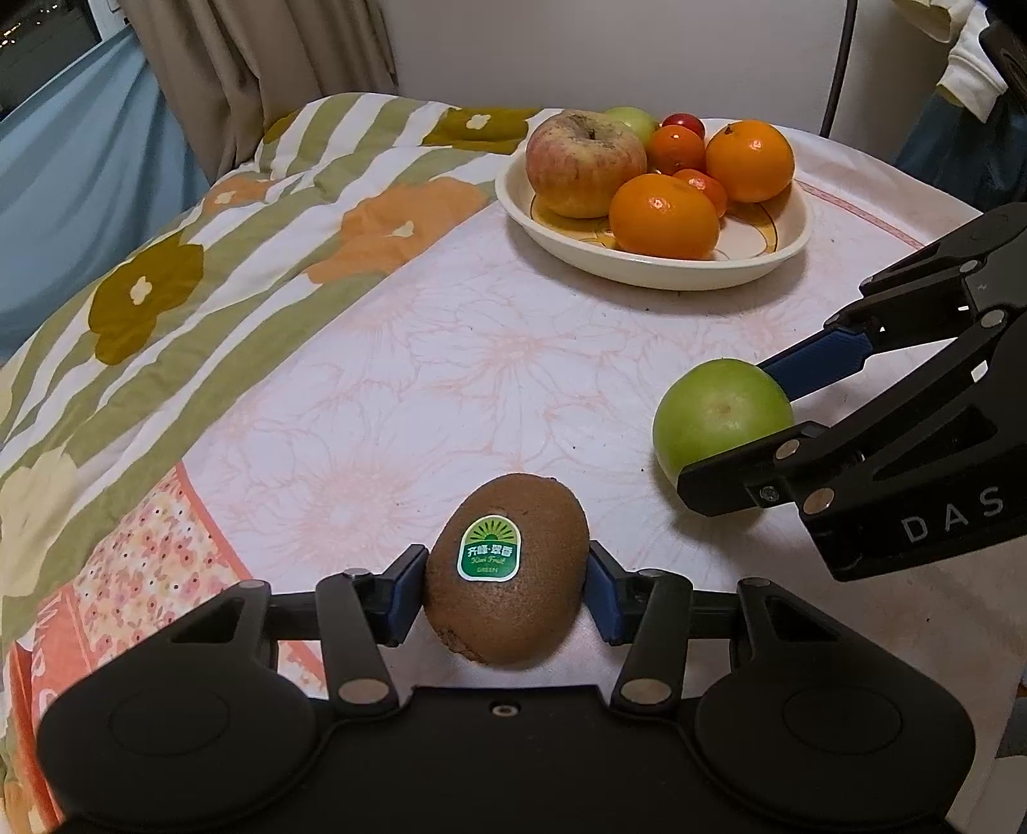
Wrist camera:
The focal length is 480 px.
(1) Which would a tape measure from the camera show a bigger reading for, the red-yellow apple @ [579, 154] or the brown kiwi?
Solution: the red-yellow apple
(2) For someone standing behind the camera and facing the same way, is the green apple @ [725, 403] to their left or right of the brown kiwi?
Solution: right
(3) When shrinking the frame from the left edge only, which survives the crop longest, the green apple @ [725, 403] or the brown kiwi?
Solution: the green apple
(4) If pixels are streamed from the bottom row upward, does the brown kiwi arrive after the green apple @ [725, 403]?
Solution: no
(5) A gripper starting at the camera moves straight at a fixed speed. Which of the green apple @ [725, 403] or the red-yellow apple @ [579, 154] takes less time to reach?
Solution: the green apple
